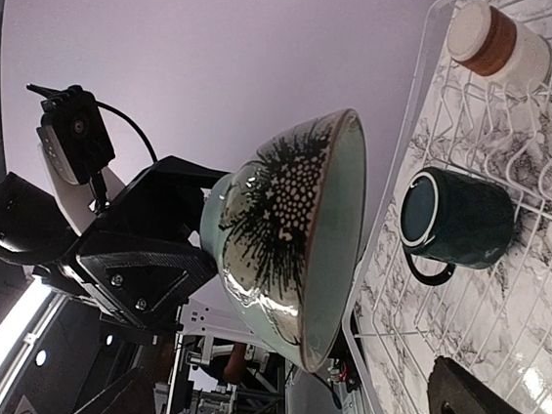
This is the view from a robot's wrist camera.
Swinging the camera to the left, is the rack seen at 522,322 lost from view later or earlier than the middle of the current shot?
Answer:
Earlier
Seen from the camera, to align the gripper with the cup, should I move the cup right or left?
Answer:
Left
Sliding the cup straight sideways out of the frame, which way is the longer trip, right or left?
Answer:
Left
